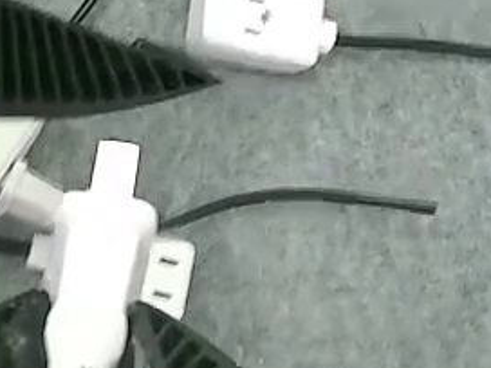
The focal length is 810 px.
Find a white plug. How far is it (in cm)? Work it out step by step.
Location: (259, 22)
Edge pixels: (191, 8), (336, 38)
Size in pixels = sqrt((336 - 191)**2 + (38 - 8)**2) = 148 px
Real size ~ 5.9 cm
Distance from the camera = focal length * real size / size in pixels = 810 * 5.9 / 148 = 32.3 cm
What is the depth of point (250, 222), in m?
0.318
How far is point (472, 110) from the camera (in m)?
0.356
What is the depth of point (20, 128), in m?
0.263
